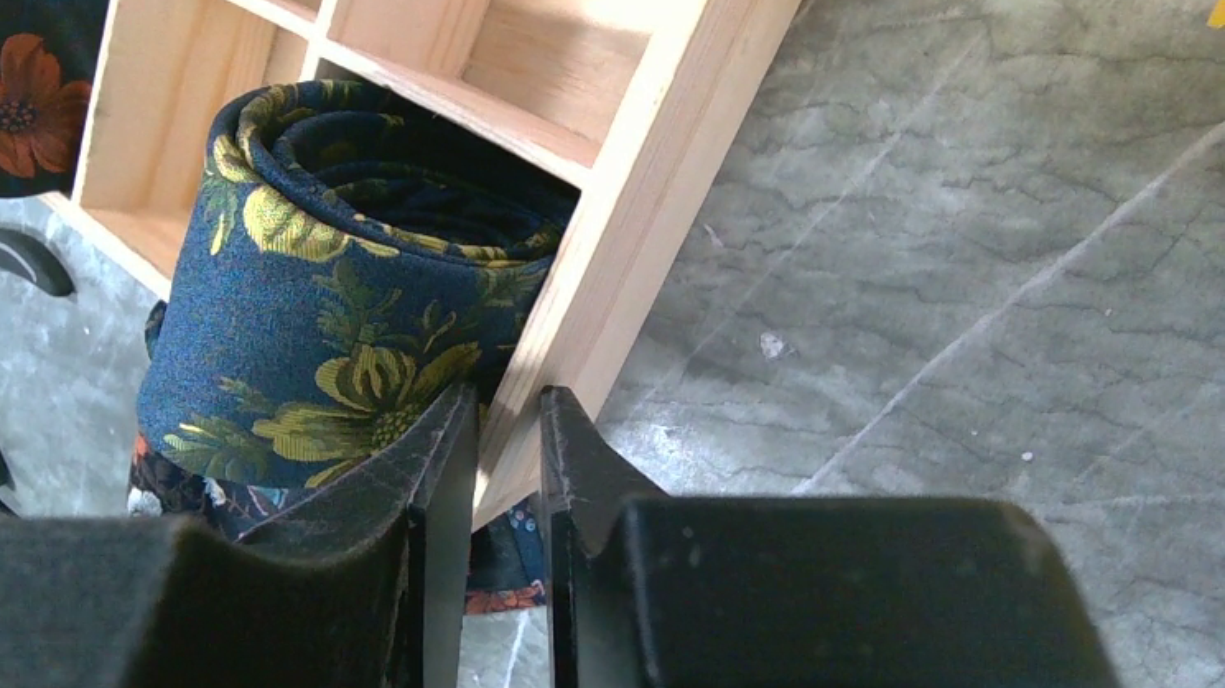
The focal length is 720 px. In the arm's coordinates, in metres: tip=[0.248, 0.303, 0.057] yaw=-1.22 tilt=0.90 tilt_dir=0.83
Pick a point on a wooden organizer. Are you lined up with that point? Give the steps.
Wooden organizer: pixel (582, 33)
Spot straight below the gripper: (512, 400)
Error right in the image ≈ -0.008 m (measured parallel to the ground, though from here the point appears right of the landing spot)
Error up in the image ≈ 0.086 m
Image right, in the arm's axes = (cos(yaw), sin(yaw)) = (cos(-1.22), sin(-1.22)) = (0.344, -0.939)
Image up, in the arm's axes = (-sin(yaw), cos(yaw)) = (0.939, 0.344)
Move = error right × image right + error up × image up = -0.008 × (0.344, -0.939) + 0.086 × (0.939, 0.344) = (0.078, 0.037) m
Target = tip + move = (0.248, 0.303) + (0.078, 0.037) = (0.326, 0.340) m
Distance to move = √(0.078² + 0.037²) = 0.086 m
Lined up (within 0.02 m)? 0.086 ≥ 0.02, so no
